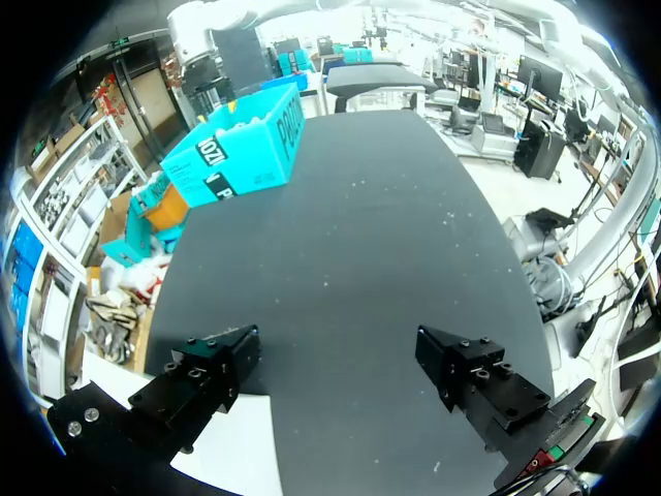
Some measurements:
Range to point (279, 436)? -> Roughly 192 mm.
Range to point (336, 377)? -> Roughly 231 mm.
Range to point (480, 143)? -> Roughly 1455 mm.
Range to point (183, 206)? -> Roughly 1314 mm.
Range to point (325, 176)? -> Roughly 447 mm.
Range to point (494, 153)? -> Roughly 1464 mm.
